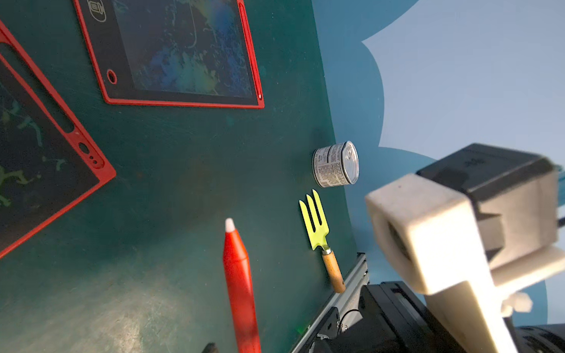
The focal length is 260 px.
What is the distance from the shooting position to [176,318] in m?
0.232

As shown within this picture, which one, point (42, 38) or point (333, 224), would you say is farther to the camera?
point (333, 224)

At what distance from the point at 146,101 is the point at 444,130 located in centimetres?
53.1

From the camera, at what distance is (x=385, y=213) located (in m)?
0.088

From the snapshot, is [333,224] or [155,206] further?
[333,224]

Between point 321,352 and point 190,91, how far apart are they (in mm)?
269

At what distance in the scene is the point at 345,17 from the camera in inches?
22.13

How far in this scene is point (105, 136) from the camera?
0.206 metres

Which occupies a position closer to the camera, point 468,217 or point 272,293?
point 468,217

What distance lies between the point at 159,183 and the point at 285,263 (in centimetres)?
22.4

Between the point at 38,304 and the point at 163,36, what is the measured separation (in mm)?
240

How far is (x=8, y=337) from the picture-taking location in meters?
0.142

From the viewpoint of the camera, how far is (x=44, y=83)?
178 mm

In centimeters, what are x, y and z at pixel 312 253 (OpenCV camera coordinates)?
(5.2, 13.0, 45.2)

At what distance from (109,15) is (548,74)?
2.006ft

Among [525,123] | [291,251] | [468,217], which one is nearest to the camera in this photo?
[468,217]

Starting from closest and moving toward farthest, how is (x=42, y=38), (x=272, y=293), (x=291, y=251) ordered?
1. (x=42, y=38)
2. (x=272, y=293)
3. (x=291, y=251)

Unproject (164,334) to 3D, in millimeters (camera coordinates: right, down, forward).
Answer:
(-109, 137, 221)

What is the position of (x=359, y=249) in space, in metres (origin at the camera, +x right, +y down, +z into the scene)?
(0.193, 0.175, 0.650)

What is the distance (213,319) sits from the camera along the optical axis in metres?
0.266

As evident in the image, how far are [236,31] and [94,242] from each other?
0.293m

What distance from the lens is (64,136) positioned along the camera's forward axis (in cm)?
18.2

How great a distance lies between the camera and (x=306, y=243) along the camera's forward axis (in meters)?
0.438
